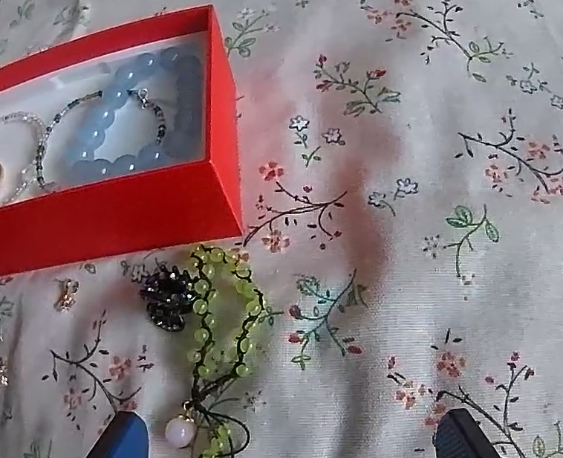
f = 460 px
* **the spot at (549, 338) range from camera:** 156 millimetres
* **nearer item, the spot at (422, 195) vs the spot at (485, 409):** the spot at (485, 409)
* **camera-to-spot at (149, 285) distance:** 182 millimetres
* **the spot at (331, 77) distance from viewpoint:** 231 millimetres
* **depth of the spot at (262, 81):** 238 millimetres
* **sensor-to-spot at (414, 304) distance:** 169 millimetres
